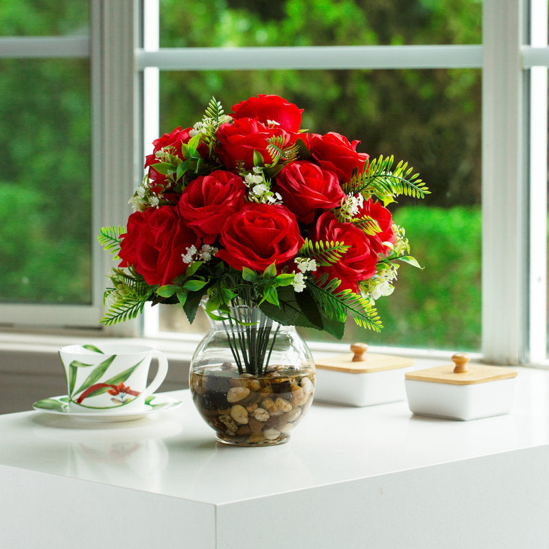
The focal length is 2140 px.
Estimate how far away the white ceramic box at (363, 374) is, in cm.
229.0
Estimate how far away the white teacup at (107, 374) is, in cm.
216.2
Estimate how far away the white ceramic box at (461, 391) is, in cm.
221.4
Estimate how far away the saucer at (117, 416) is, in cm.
220.5
